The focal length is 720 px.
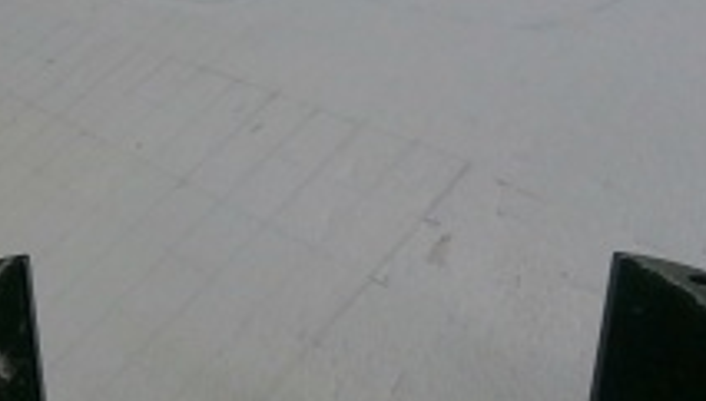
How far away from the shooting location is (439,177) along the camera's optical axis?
0.704 feet

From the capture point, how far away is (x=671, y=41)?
0.237m

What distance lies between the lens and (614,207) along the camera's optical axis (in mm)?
196

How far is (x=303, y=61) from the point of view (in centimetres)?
26.7

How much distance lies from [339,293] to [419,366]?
31 mm

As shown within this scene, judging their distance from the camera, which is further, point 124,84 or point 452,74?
point 124,84

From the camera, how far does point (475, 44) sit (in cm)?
25.4

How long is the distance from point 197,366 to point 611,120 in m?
0.134

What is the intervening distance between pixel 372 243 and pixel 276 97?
7.9 cm

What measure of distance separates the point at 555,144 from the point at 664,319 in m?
0.127

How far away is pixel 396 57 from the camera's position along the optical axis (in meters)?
0.258

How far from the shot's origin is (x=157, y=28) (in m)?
0.306

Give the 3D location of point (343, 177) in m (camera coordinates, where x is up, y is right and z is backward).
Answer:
(0.007, -0.004, -0.222)

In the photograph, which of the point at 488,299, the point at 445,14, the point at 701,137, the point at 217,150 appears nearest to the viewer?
the point at 488,299

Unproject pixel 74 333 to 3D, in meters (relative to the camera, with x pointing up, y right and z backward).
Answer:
(-0.038, -0.080, -0.197)

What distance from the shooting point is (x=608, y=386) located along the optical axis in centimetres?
10.4

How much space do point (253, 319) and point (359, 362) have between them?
33 millimetres

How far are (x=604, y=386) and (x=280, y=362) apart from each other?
0.304ft

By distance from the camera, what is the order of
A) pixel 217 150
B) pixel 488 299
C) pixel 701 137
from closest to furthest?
pixel 488 299 → pixel 701 137 → pixel 217 150

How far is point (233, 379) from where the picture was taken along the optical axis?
0.584ft

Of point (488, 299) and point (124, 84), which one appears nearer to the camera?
point (488, 299)

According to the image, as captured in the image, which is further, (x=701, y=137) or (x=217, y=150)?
(x=217, y=150)

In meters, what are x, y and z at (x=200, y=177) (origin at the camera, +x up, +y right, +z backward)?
(0.008, -0.050, -0.234)
